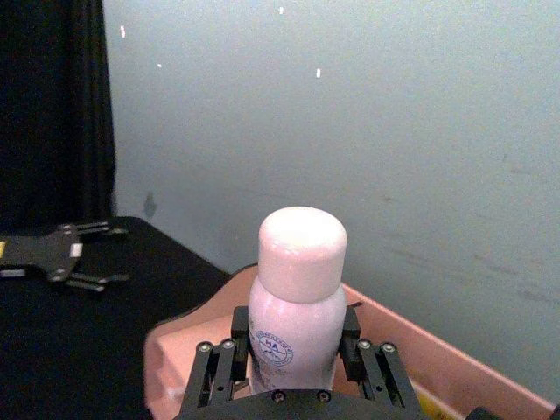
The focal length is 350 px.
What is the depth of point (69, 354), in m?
0.41
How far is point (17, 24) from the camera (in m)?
0.77
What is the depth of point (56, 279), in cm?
34.7
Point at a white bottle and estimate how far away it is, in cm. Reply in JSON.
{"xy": [296, 299], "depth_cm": 12.3}
